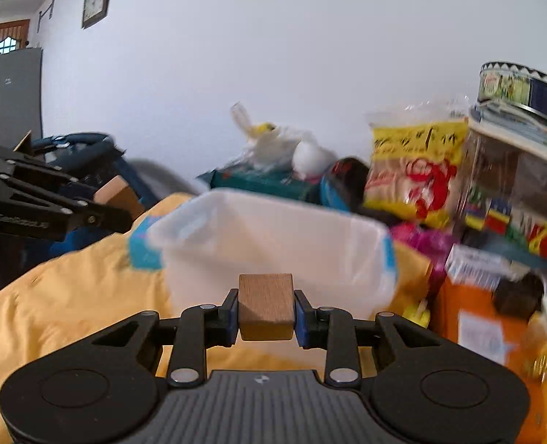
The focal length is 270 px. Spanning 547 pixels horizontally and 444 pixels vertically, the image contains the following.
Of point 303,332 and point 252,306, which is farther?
point 252,306

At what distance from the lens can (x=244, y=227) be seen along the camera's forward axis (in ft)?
1.34

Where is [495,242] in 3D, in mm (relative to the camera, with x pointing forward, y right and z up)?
(332, 361, -28)

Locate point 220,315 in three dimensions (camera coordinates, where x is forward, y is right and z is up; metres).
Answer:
(0.100, -0.020, -0.036)

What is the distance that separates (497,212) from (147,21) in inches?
46.56

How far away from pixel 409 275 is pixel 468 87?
446 millimetres

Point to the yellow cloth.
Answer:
[69,290]

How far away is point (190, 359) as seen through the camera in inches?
2.42

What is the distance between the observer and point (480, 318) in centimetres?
23.8

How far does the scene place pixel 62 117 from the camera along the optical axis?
1128mm

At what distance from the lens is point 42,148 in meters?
0.81

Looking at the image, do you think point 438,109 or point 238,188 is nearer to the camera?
point 438,109

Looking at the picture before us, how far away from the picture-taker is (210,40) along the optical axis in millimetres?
686

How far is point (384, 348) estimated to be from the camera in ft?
0.23

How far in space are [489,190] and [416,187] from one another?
14.5 cm

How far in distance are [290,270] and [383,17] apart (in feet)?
2.00

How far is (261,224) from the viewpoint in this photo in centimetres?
39.8

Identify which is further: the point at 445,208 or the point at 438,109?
the point at 438,109
